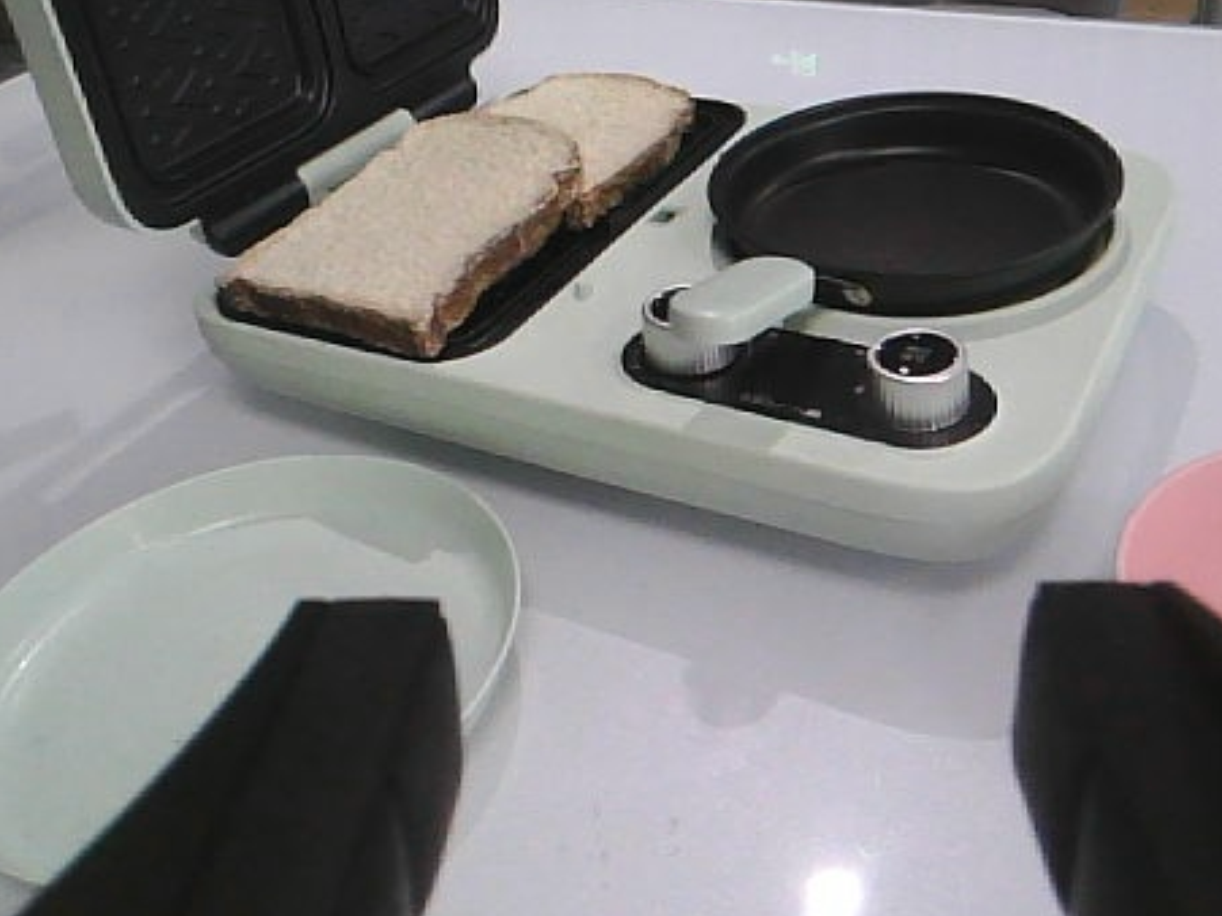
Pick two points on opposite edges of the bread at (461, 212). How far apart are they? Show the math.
True size ≈ 13.2 cm
Endpoints: (308, 327), (564, 137)
Size in pixels = √((564 - 308)² + (327 - 137)²) = 319 px
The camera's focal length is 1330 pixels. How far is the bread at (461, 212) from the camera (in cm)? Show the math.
Distance from the camera = focal length · true size / size in pixels = 1330 · 13.2 / 319 = 55.0 cm
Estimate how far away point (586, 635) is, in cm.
43.8
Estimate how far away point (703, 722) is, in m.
0.41
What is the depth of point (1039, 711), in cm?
10.0
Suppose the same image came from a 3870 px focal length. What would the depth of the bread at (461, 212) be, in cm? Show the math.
Distance from the camera = focal length · true size / size in pixels = 3870 · 13.2 / 319 = 160.1 cm
